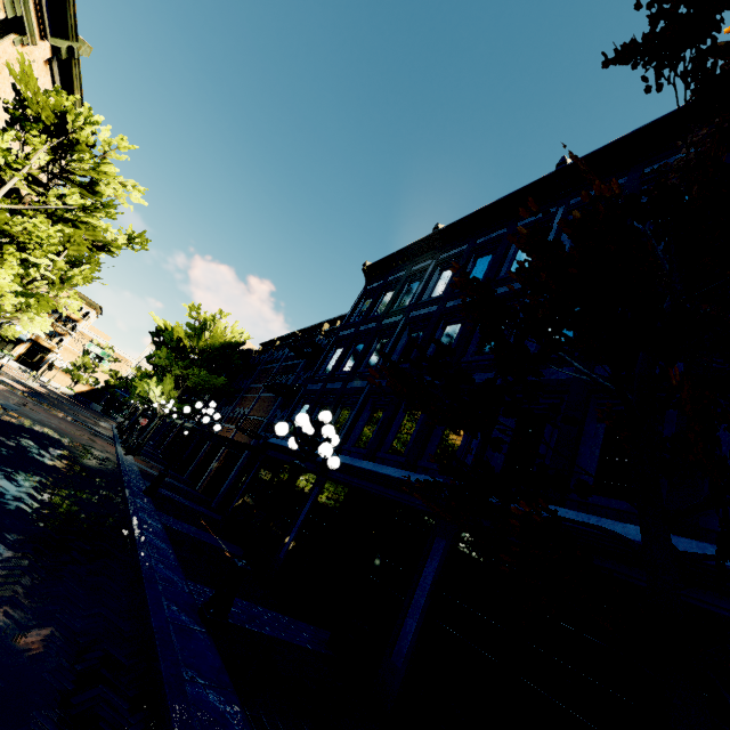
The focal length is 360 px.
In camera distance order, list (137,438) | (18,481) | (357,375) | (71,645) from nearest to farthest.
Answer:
(71,645) < (18,481) < (357,375) < (137,438)

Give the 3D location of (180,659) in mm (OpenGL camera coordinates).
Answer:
(-2102, -3364, -4164)

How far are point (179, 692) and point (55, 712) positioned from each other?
106 cm

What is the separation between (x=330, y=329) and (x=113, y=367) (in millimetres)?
50504

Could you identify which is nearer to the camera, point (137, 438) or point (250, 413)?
point (250, 413)

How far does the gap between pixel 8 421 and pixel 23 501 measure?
8.71 meters

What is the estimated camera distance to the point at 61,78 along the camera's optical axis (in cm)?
1752

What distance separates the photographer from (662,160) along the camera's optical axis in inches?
344

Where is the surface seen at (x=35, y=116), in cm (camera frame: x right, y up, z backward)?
(-1133, 854, -1257)

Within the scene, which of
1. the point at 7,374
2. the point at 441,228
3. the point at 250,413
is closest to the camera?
the point at 441,228

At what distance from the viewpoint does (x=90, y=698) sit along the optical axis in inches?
126

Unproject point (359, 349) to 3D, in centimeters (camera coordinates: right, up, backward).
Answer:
(-21, 63, -1496)

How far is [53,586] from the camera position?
14.8 feet

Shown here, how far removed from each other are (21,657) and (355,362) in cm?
1149

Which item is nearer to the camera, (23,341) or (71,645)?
(71,645)

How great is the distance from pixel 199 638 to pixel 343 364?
10990 mm

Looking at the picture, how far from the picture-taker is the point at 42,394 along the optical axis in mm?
31109

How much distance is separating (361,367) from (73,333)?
56.0m

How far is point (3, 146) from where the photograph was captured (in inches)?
454

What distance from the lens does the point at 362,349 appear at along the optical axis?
1432cm

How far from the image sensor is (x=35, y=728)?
267 cm

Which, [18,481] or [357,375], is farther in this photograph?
[357,375]

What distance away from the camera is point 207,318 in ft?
77.1
